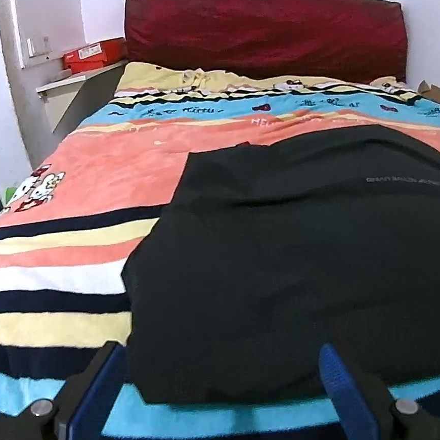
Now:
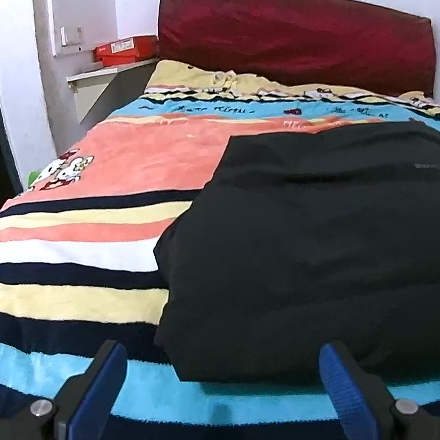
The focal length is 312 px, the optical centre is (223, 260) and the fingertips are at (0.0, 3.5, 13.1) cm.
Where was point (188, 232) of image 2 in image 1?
[147, 261]
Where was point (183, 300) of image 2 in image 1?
[145, 328]
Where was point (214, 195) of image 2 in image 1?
[171, 222]
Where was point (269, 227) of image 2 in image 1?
[220, 255]
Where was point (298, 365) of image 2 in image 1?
[259, 385]
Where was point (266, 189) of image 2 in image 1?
[221, 214]
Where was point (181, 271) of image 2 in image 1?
[142, 300]
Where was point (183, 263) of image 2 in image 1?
[144, 291]
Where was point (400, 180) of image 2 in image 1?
[354, 196]
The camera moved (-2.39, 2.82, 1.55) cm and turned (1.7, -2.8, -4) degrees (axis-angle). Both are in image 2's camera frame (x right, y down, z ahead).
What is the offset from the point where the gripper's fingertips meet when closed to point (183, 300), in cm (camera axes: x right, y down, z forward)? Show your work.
In image 1: (145, 328)
Lens distortion: too large to triangulate
Estimated depth ≈ 20.1 cm
Right of the camera = (x − centre x) × depth / focal length = (183 − 223) × 20.1 / 312 = -2.6 cm
Down from the camera = (y − centre y) × depth / focal length = (300 − 260) × 20.1 / 312 = 2.6 cm
Offset = (right, down, depth) − fingertips = (-2.6, 2.6, 20.1) − (0.0, 3.5, 13.1) = (-2.6, -0.9, 7.0) cm
Would the fingertips close on that exact spot? no
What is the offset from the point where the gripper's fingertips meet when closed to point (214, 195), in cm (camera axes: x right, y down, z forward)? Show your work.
In image 1: (171, 222)
Lens distortion: small
Corrected for the turn = (171, 222) rotated by (-1.7, 2.8, 4) degrees = (189, 229)
Shift in y = 229 − 195 = 34 px
Pixels from centre = 229 − 260 = -31 px
Depth = (focal length × move down − pixels from centre × move ahead) / shift = (312 × 2.82 − (-31) × 1.55) / 34 = (879.84 − (-48.05)) / 34 = 927.89 / 34 = 27.3 cm
Right of the camera = (x − centre x) × depth / focal length = (214 − 223) × 27.3 / 312 = -0.8 cm
Down from the camera = (y − centre y) × depth / focal length = (195 − 260) × 27.3 / 312 = -5.7 cm
Offset = (right, down, depth) − fingertips = (-0.8, -5.7, 27.3) − (0.0, 3.5, 13.1) = (-0.8, -9.2, 14.2) cm
Would the fingertips close on that exact spot? no
